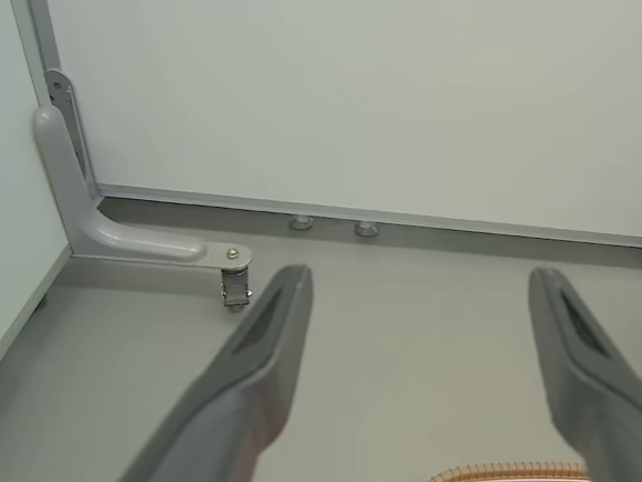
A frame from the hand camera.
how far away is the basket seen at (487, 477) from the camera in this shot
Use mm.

Close to 401 mm.

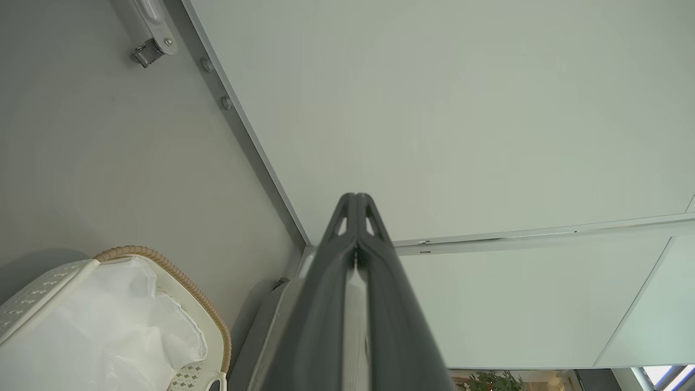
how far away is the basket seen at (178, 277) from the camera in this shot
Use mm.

Close to 375 mm.

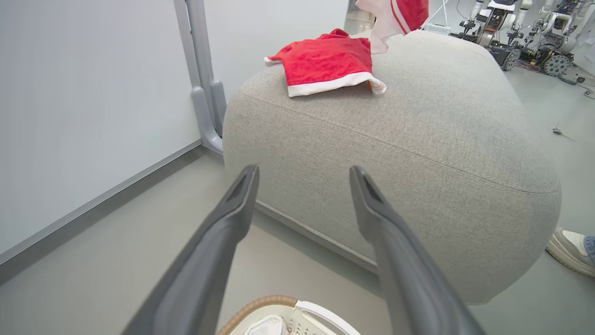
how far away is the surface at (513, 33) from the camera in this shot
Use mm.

Close to 2064 mm.

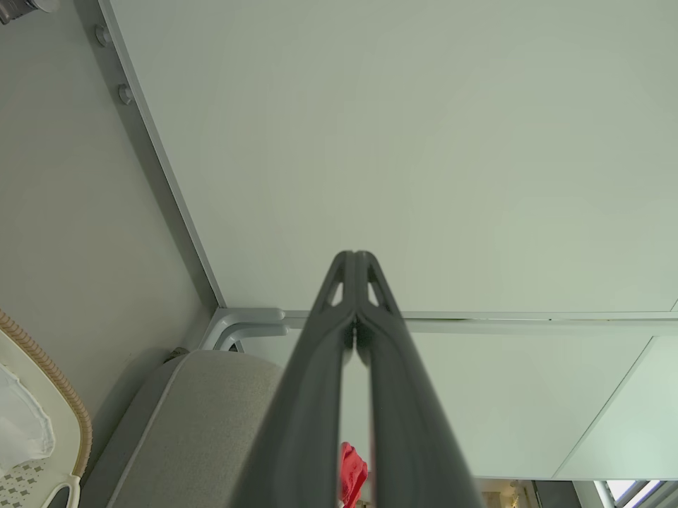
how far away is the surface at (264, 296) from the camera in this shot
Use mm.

Close to 885 mm.

